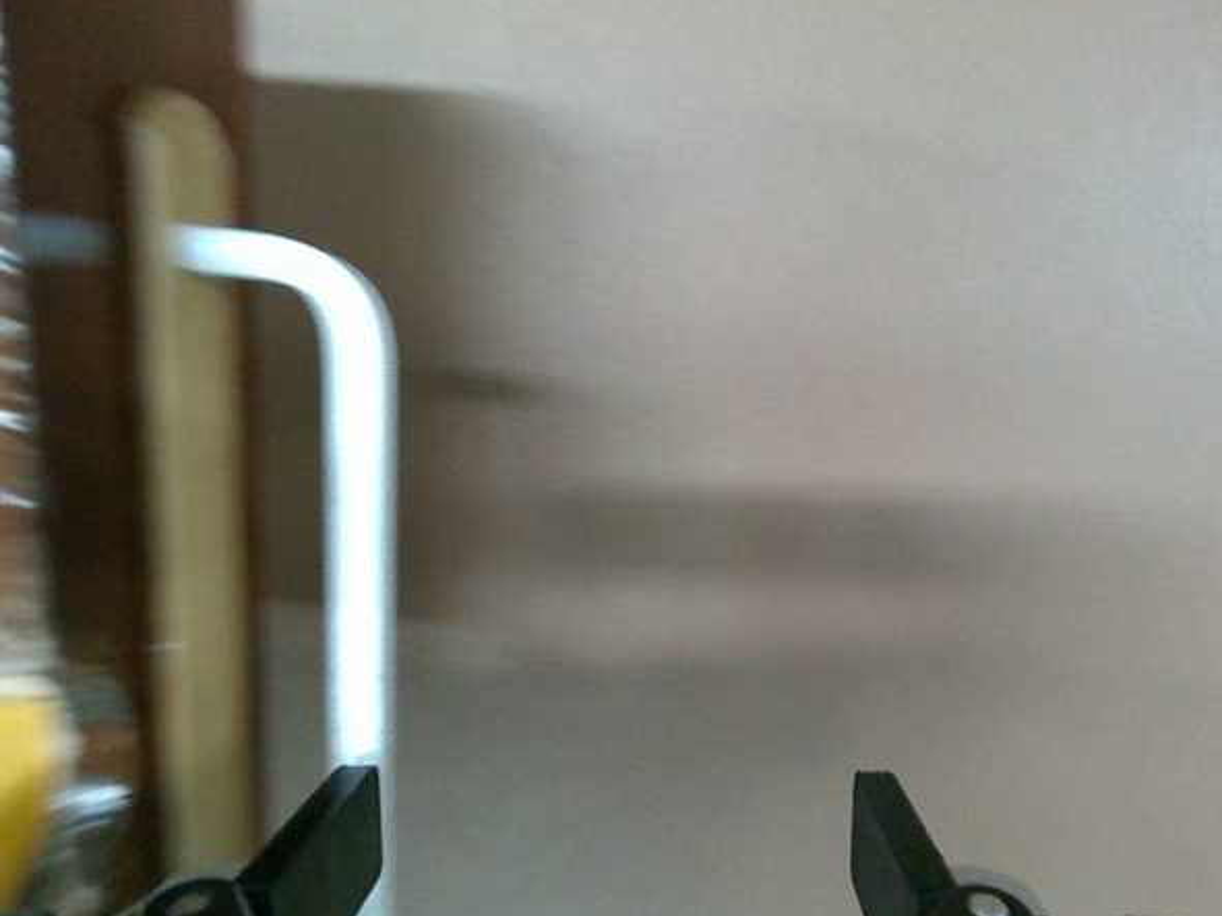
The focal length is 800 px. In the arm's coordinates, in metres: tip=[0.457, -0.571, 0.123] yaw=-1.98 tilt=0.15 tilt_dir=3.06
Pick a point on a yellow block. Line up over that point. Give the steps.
Yellow block: at (29, 708)
Going straight down, the gripper lands at: (621, 570)
Offset right in the picture: about -0.112 m
Offset up in the picture: about 0.023 m (measured in the arm's xy plane; from this camera angle, the point appears below the landing spot)
Picture right, in the arm's axes = (cos(yaw), sin(yaw)) = (cos(-1.98), sin(-1.98)) = (-0.398, -0.917)
Picture up, in the arm's axes = (-sin(yaw), cos(yaw)) = (0.917, -0.398)
Move = offset right * picture right + offset up * picture up = -0.112 * (-0.398, -0.917) + 0.023 * (0.917, -0.398) = (0.066, 0.094) m
New position = tip + move = (0.457, -0.571) + (0.066, 0.094) = (0.523, -0.477) m
Distance to move = sqrt(0.066^2 + 0.094^2) = 0.115 m
Lined up before the move (within 0.02 m)? 0.115 >= 0.02, so no
